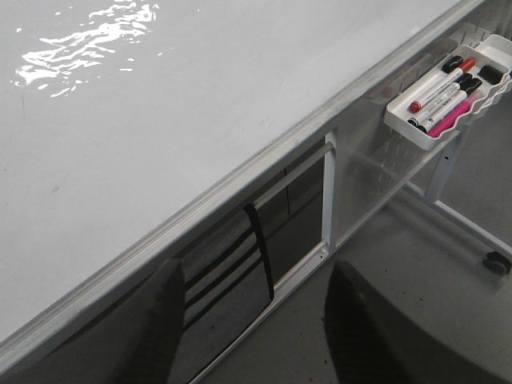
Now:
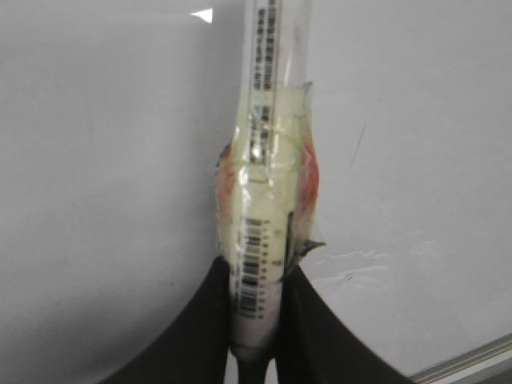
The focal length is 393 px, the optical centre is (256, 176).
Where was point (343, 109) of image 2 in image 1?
[7, 84]
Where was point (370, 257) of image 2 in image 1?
[69, 169]
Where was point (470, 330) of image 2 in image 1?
[165, 202]
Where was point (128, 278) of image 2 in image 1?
out of view
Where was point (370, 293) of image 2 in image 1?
[79, 191]
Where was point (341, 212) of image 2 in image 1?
[34, 145]
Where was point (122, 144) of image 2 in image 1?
out of view
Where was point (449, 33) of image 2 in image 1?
[58, 32]
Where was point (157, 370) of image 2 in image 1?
on the gripper
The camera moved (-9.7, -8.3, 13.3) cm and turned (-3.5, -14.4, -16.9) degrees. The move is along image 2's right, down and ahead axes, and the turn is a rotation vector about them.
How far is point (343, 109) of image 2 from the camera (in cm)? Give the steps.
Same point in image 1: (7, 84)
Lens distortion: small
Without the rotation = (7, 84) rotated by (3.5, 14.4, 16.9) degrees = (160, 20)
Parallax in x = 160 - 343 = -183 px
Pixels from centre = 160 - 256 = -96 px
Depth = (focal length * move right - pixels from centre * move ahead) / parallax = (393 * (-9.7) - (-96) * 13.3) / (-183) = (-3812.1 - (-1276.8)) / (-183) = -2535.3 / (-183) = 13.9 cm
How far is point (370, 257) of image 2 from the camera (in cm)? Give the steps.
Same point in image 1: (69, 169)
Lens distortion: small
Without the rotation = (69, 169) rotated by (3.5, 14.4, 16.9) degrees = (190, 110)
Parallax in x = 190 - 370 = -180 px
Pixels from centre = 190 - 256 = -66 px
Depth = (focal length * move right - pixels from centre * move ahead) / parallax = (393 * (-9.7) - (-66) * 13.3) / (-180) = (-3812.1 - (-877.8)) / (-180) = -2934.3 / (-180) = 16.3 cm
